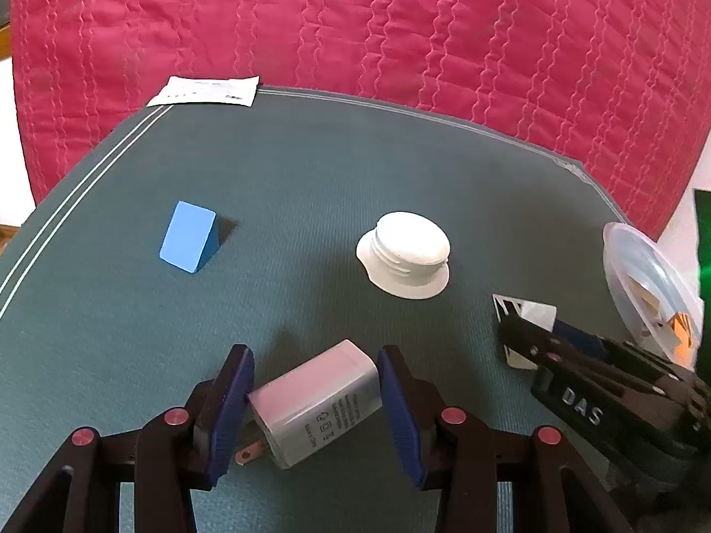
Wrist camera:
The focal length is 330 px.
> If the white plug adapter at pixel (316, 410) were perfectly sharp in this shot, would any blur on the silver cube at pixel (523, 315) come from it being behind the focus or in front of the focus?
behind the focus
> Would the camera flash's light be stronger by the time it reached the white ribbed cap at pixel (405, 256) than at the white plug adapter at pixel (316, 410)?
no
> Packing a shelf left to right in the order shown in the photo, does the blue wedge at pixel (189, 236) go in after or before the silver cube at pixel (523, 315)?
before
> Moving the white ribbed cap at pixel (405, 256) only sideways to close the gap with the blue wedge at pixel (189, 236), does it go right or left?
left
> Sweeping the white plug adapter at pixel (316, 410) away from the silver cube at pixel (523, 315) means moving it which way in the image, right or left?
left
